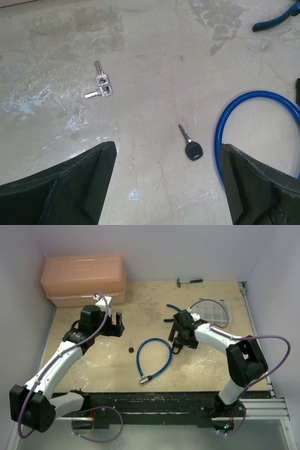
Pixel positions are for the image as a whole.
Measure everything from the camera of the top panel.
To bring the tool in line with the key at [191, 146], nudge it right.
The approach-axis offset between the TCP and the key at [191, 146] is 0.10 m.
